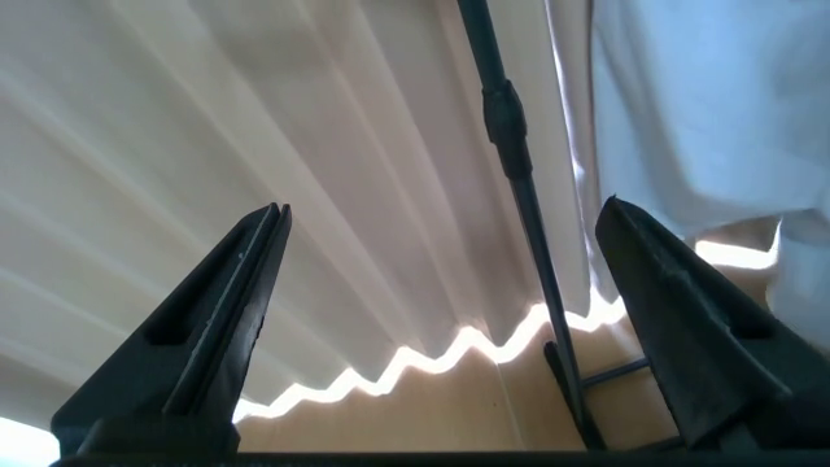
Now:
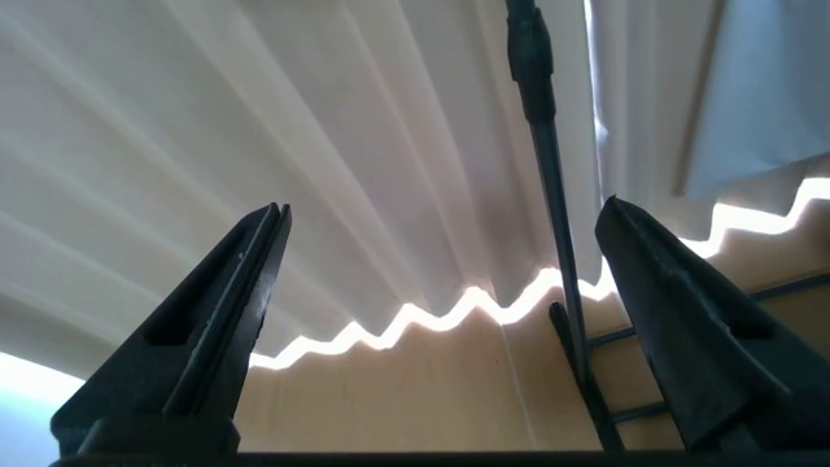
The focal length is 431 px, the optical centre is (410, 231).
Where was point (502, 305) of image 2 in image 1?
[497, 344]
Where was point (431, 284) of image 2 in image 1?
[425, 325]
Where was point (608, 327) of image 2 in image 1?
[602, 365]
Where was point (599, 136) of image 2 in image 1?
[578, 176]
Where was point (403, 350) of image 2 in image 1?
[400, 396]
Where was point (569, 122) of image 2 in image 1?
[549, 167]
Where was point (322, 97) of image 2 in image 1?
[313, 153]
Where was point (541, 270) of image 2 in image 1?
[532, 306]
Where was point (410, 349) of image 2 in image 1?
[407, 394]
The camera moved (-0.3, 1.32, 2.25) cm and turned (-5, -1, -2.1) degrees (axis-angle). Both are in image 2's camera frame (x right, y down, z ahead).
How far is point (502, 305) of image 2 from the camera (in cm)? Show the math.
Match in image 1: (497, 344)
Lens distortion: small
Corrected for the turn = (497, 344) rotated by (5, 1, 2.1) degrees = (500, 308)
Disparity in y = 308 − 305 = 3 px, too small to triangulate
Estimated depth ≈ 110.8 cm
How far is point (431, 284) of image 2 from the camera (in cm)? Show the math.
Match in image 1: (425, 325)
Lens distortion: small
Corrected for the turn = (425, 325) rotated by (5, 1, 2.1) degrees = (430, 287)
Disparity in y = 287 − 284 = 3 px, too small to triangulate
Estimated depth ≈ 103.4 cm
